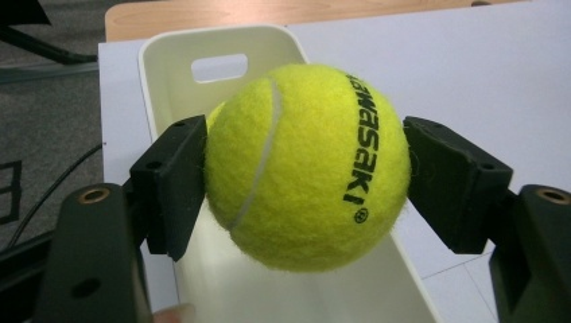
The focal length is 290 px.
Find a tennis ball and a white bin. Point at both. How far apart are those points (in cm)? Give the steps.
Tennis ball: pixel (307, 164), depth ≈ 6.4 cm
White bin: pixel (369, 292), depth ≈ 15.7 cm
Difference in the image plane ≈ 8.1 cm
Depth difference = 15.7 − 6.4 = 9.3 cm
Distance = √(difference in the image plane² + depth difference²) = √(8.1² + 9.3²) = 12.3 cm
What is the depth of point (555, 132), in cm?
31.2
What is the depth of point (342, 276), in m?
0.18
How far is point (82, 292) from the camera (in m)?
0.05
